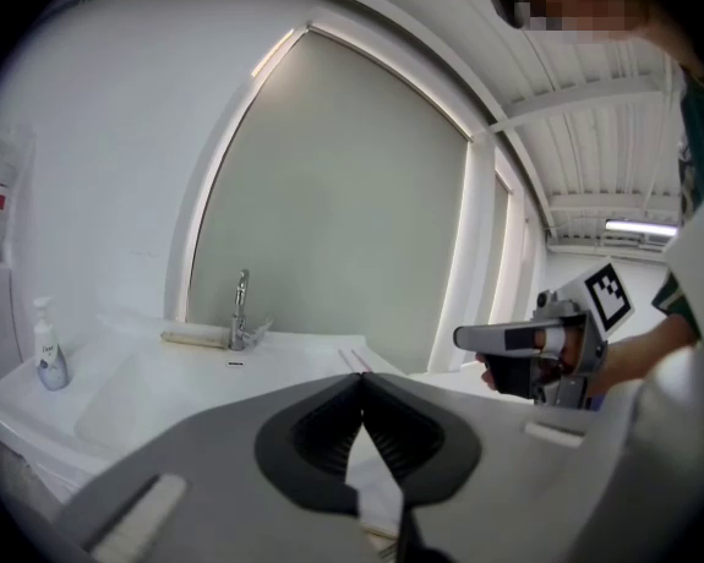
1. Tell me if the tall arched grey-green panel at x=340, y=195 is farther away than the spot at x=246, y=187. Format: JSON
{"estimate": true}
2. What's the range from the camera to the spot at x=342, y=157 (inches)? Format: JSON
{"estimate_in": 30.9}
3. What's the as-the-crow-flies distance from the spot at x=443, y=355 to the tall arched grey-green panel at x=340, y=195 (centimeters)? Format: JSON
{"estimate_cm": 128.2}
